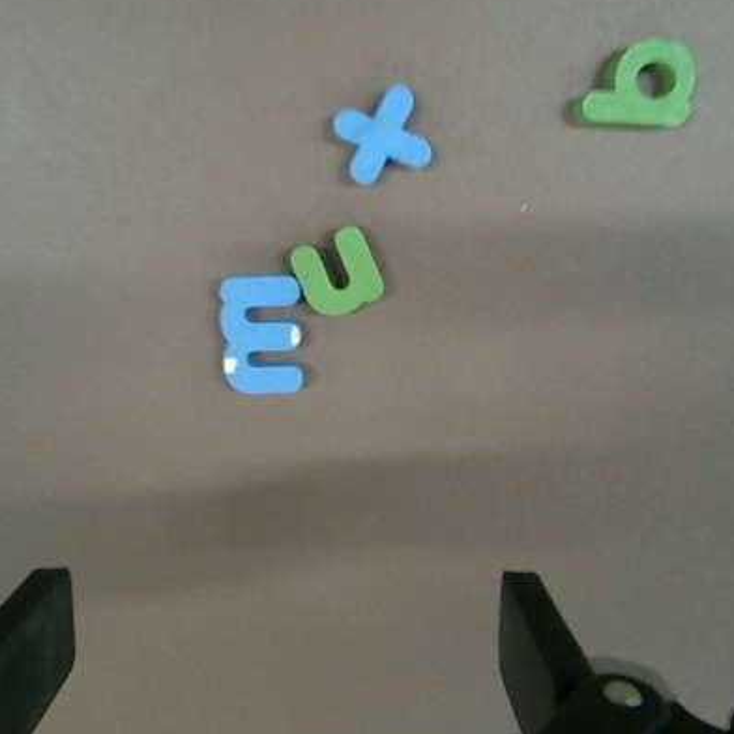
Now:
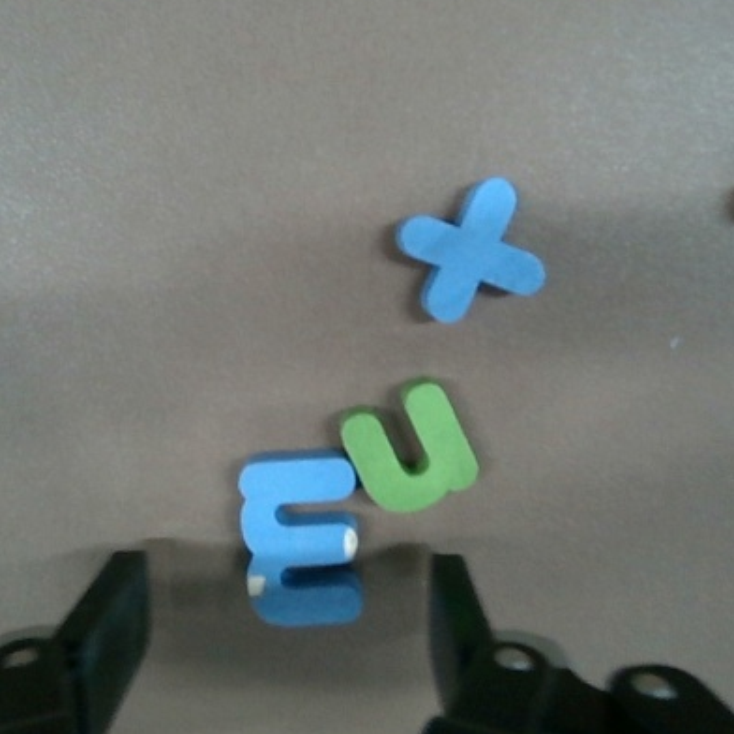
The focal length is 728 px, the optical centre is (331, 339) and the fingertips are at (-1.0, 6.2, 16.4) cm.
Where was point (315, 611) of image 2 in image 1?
[270, 383]
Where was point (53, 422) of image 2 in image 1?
[90, 249]
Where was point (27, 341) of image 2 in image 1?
[73, 192]
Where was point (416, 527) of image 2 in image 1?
[341, 325]
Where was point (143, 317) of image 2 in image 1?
[156, 177]
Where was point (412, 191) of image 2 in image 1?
[345, 94]
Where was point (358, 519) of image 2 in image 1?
[301, 319]
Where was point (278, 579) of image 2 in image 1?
[245, 360]
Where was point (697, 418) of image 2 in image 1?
[538, 259]
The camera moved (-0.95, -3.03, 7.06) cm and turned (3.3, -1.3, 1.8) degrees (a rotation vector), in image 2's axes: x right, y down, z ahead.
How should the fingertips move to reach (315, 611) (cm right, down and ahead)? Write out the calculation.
Same point in image 1: (270, 383)
Lens distortion: small
Corrected for the turn = (270, 383) rotated by (-3.3, 1.3, -1.8) degrees = (288, 427)
Parallax in y = 427 − 611 = -184 px
Pixels from centre = 427 − 339 = 88 px
Depth = (focal length × move down − pixels from centre × move ahead) ÷ parallax = (728 × (-3.03) − 88 × 7.06) ÷ (-184) = (-2205.84 − 621.28) ÷ (-184) = -2827.12 ÷ (-184) = 15.4 cm
Right of the camera = (x − centre x) × depth ÷ focal length = (315 − 331) × 15.4 ÷ 728 = -0.3 cm
Down from the camera = (y − centre y) × depth ÷ focal length = (611 − 339) × 15.4 ÷ 728 = 5.8 cm
From the fingertips = (right, down, depth) − fingertips = (-0.3, 5.8, 15.4) − (-1.0, 6.2, 16.4) = (0.7, -0.4, -1.0) cm
If I closed now, would that point be between the fingertips? yes
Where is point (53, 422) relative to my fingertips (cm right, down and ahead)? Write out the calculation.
Same point in image 1: (90, 249)
Lens distortion: small
Corrected for the turn = (90, 249) rotated by (-3.3, 1.3, -1.8) degrees = (107, 299)
Parallax in y = 299 − 422 = -123 px
Pixels from centre = 299 − 339 = -40 px
Depth = (focal length × move down − pixels from centre × move ahead) ÷ parallax = (728 × (-3.03) − (-40) × 7.06) ÷ (-123) = (-2205.84 − (-282.4)) ÷ (-123) = -1923.44 ÷ (-123) = 15.6 cm
Right of the camera = (x − centre x) × depth ÷ focal length = (53 − 331) × 15.6 ÷ 728 = -6.0 cm
Down from the camera = (y − centre y) × depth ÷ focal length = (422 − 339) × 15.6 ÷ 728 = 1.8 cm
From the fingertips = (right, down, depth) − fingertips = (-6.0, 1.8, 15.6) − (-1.0, 6.2, 16.4) = (-5.0, -4.4, -0.8) cm
If I closed now, would that point be between the fingertips? no
